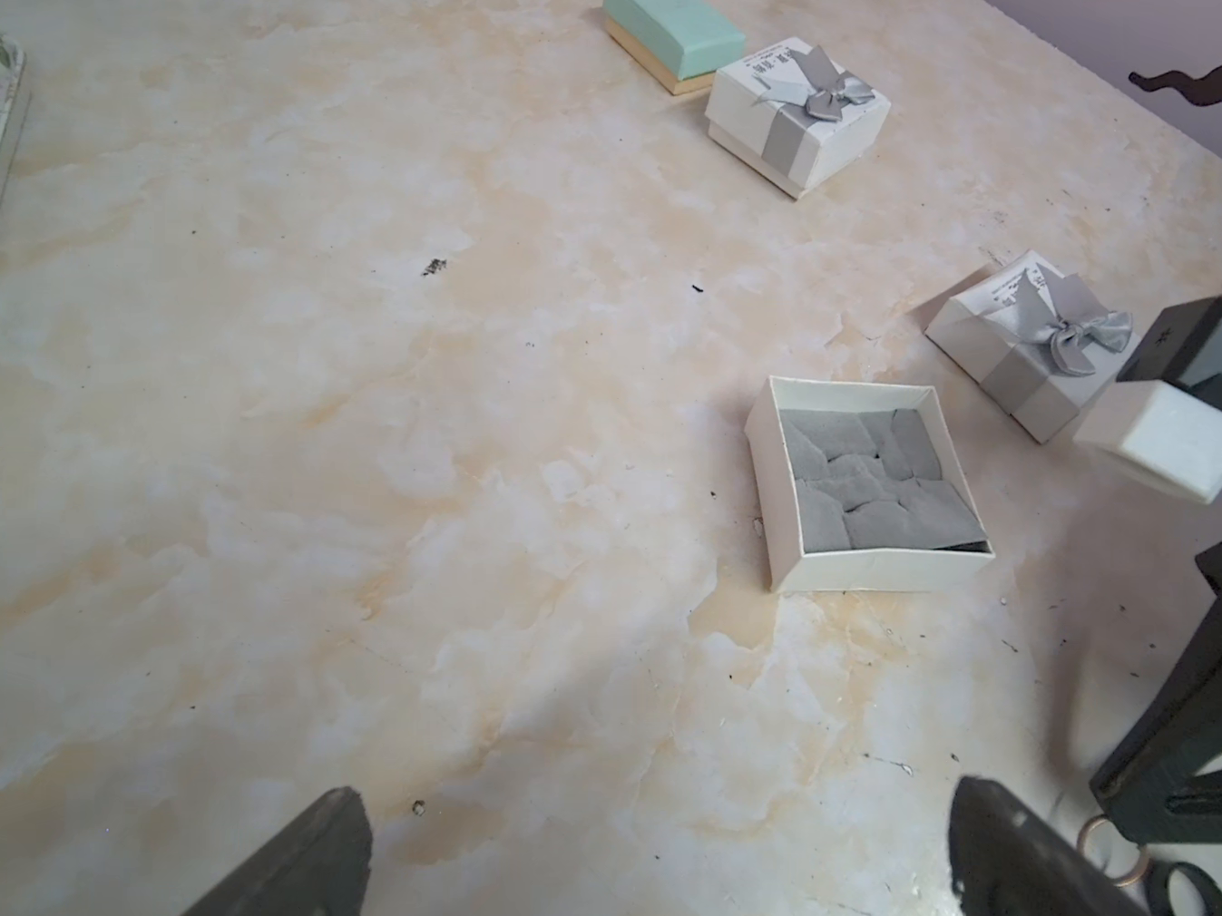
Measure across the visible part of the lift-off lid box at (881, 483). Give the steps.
Physical size ≈ 7.9 cm
Opposite edges: (757, 484), (967, 483)
Apparent size = √((967 − 757)² + (484 − 483)²) = 210 px
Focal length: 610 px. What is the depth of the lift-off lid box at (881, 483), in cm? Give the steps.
Distance from the camera = focal length × physical size ÷ apparent size = 610 × 7.9 ÷ 210 = 22.9 cm
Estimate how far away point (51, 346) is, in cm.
22.2
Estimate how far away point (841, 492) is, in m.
0.228
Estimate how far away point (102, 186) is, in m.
0.263
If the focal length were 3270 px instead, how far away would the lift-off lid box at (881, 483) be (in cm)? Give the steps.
Distance from the camera = focal length × physical size ÷ apparent size = 3270 × 7.9 ÷ 210 = 123.0 cm
